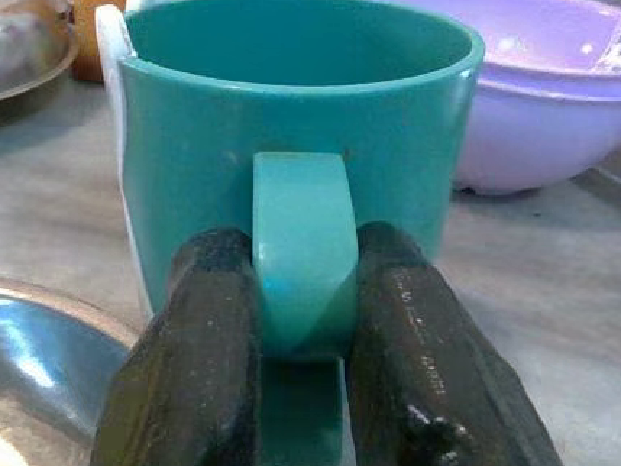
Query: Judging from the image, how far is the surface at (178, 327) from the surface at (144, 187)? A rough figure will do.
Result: Around 58 millimetres.
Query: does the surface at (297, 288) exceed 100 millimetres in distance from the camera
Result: No
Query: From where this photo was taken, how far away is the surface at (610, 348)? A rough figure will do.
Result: I'd estimate 206 millimetres.
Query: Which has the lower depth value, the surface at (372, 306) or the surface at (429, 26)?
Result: I'd say the surface at (372, 306).
